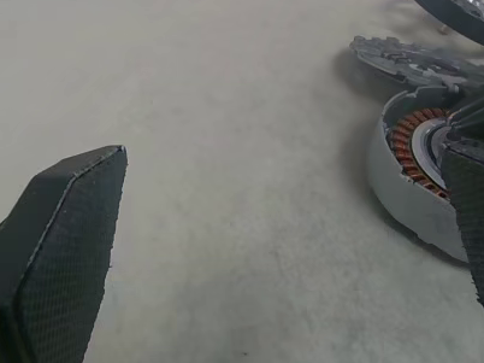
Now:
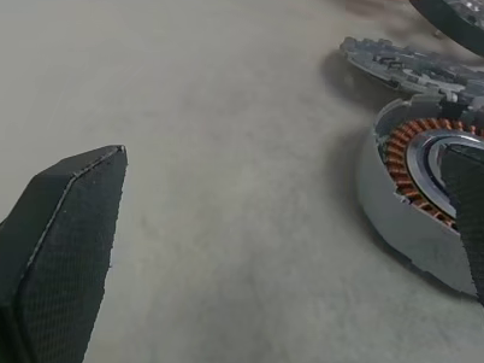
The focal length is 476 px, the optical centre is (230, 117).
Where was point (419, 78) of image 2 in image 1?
[424, 72]
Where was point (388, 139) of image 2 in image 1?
[394, 127]
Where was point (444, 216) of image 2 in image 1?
[445, 193]
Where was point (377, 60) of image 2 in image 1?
[385, 57]
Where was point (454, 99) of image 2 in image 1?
[456, 90]
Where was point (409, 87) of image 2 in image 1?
[415, 80]
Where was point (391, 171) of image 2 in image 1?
[398, 156]
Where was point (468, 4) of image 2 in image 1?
out of view
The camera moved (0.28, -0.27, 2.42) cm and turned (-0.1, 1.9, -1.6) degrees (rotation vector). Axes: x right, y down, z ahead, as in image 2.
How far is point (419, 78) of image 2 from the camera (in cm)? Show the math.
Same point in image 1: (424, 72)
Lens distortion: small
With the camera's turn undone = (424, 72) rotated by (0.1, -1.9, 1.6) degrees = (407, 77)
Parallax in x = 407 - 419 = -12 px
Pixels from centre = 407 - 230 = 177 px
Depth = (focal length · move right - pixels from centre · move ahead) / parallax = (476 · 0.28 - 177 · 2.42) / (-12) = (133.28 - 428.34) / (-12) = -295.06 / (-12) = 24.6 cm
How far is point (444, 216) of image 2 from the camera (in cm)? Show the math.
Same point in image 1: (445, 193)
Lens distortion: small
With the camera's turn undone = (445, 193) rotated by (0.1, -1.9, 1.6) degrees = (424, 197)
Parallax in x = 424 - 444 = -20 px
Pixels from centre = 424 - 230 = 194 px
Depth = (focal length · move right - pixels from centre · move ahead) / parallax = (476 · 0.28 - 194 · 2.42) / (-20) = (133.28 - 469.48) / (-20) = -336.2 / (-20) = 16.8 cm
